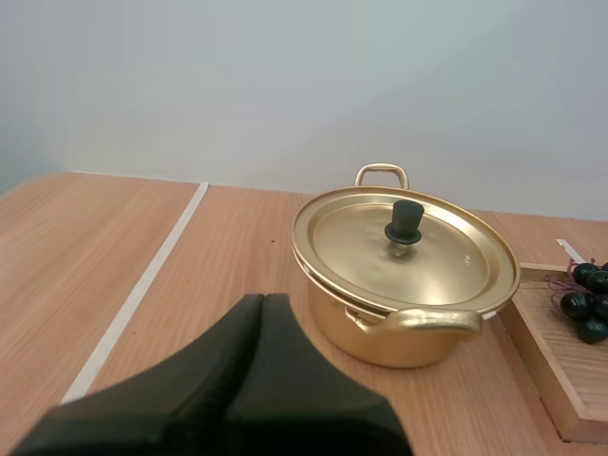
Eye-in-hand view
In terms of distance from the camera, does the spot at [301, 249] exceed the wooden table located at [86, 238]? no
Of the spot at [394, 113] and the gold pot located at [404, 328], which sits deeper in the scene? spot at [394, 113]
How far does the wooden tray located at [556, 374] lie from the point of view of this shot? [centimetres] 24.7
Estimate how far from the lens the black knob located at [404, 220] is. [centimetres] 26.8
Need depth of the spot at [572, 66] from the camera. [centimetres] 39.7
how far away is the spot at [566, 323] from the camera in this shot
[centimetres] 31.1
